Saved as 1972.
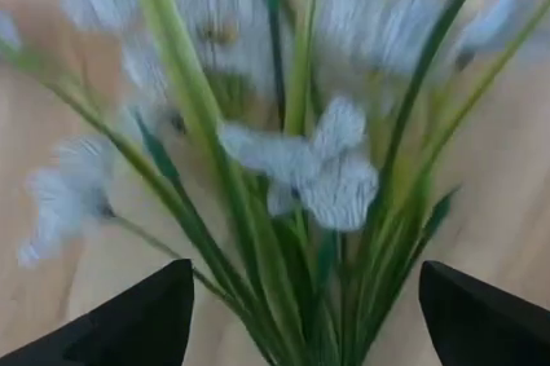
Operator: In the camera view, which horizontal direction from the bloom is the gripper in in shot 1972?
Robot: right
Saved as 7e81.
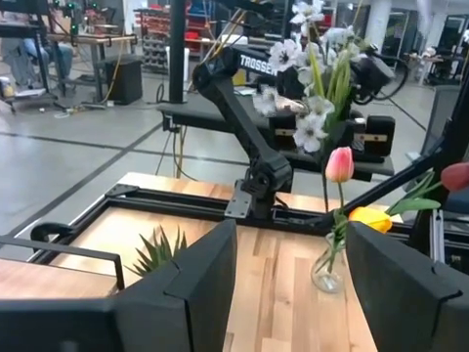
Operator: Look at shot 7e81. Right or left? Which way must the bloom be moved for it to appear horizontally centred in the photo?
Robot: left
